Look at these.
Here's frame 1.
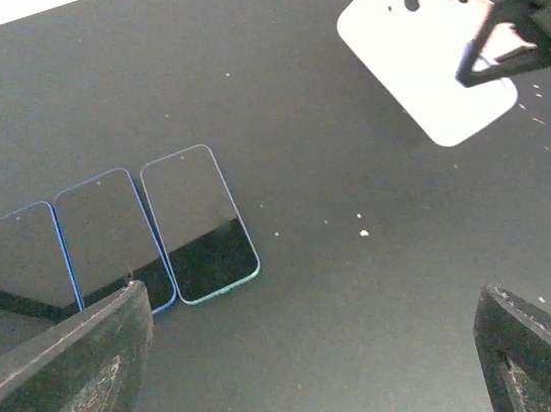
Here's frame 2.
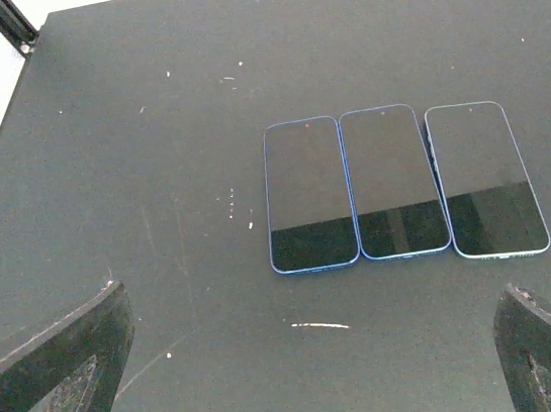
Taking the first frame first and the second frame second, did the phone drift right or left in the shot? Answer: Right
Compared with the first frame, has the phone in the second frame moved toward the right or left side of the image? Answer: Right
